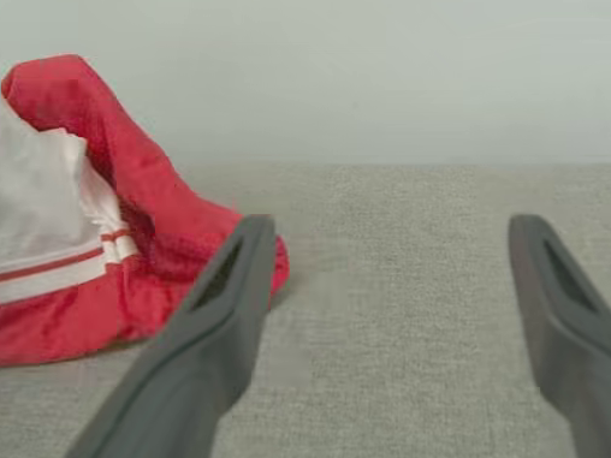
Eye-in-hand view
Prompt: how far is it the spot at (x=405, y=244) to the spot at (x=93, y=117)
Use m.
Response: 0.170 m

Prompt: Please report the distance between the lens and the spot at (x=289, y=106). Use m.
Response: 0.594 m

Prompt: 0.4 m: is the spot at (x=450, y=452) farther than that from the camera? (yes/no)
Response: no

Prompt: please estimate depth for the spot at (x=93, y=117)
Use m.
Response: 0.272 m

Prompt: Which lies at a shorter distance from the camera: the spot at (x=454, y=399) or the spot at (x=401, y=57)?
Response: the spot at (x=454, y=399)

